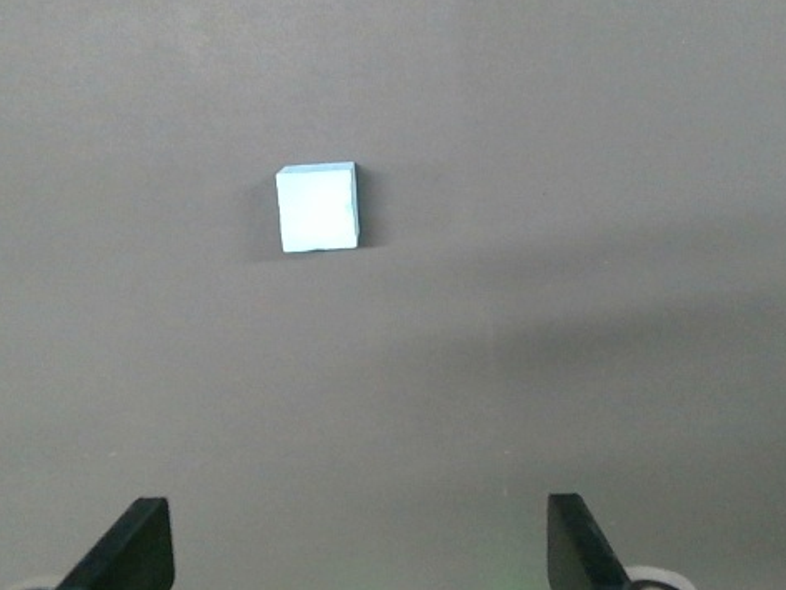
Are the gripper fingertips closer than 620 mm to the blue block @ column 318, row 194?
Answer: Yes
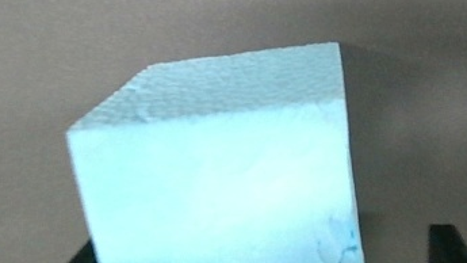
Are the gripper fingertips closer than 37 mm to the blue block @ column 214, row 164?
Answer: No
